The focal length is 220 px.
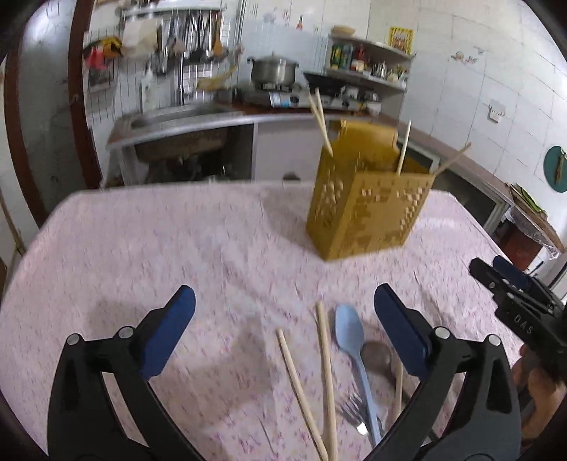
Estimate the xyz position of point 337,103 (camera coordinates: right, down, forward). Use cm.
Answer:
(32.6, -74.0, 115.1)

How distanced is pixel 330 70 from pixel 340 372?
6.616 ft

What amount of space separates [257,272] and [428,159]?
4.347 feet

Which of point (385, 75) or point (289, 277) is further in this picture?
point (385, 75)

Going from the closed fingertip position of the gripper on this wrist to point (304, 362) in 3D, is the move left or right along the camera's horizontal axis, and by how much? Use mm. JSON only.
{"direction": "right", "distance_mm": 20}

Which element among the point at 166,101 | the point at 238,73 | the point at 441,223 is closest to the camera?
the point at 441,223

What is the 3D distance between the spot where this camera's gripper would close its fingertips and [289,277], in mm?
130

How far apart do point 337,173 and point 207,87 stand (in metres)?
1.25

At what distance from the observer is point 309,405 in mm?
144

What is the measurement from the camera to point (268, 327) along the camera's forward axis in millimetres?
203

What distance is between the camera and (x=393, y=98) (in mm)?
1564

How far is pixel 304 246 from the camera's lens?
301 mm

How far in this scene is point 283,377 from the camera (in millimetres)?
165

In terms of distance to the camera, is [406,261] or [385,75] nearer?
[406,261]

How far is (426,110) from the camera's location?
1.38m

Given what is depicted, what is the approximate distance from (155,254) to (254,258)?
13.3 centimetres

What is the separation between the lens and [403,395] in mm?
146

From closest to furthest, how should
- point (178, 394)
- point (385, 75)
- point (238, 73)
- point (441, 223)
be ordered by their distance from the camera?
point (178, 394) < point (441, 223) < point (238, 73) < point (385, 75)

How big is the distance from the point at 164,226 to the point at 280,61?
106.2 centimetres

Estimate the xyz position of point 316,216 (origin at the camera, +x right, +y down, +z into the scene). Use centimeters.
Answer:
(4.5, -1.2, 29.3)

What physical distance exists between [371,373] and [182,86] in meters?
1.33

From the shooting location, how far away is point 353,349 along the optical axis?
0.19 m

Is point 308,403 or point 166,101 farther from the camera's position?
point 166,101

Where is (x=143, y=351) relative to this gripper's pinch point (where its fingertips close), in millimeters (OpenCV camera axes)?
(-48, 9, -75)

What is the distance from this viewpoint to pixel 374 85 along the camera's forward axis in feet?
5.36

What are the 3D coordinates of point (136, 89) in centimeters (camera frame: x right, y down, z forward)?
(-82.7, -76.9, 84.8)

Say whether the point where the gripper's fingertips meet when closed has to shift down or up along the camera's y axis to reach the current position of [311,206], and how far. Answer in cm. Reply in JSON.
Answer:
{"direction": "up", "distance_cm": 6.2}
